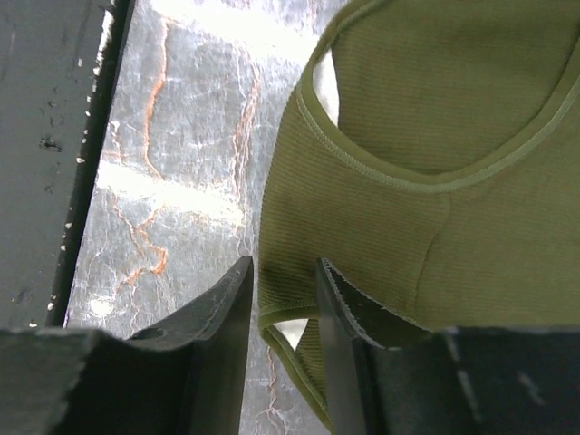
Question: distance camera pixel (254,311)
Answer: 17.4 centimeters

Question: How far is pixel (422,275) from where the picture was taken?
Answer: 16.4 centimeters

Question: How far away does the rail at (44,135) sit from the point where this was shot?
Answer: 16.0 centimeters

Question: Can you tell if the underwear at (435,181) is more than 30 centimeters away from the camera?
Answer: Nope

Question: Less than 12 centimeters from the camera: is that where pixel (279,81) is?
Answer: Nope

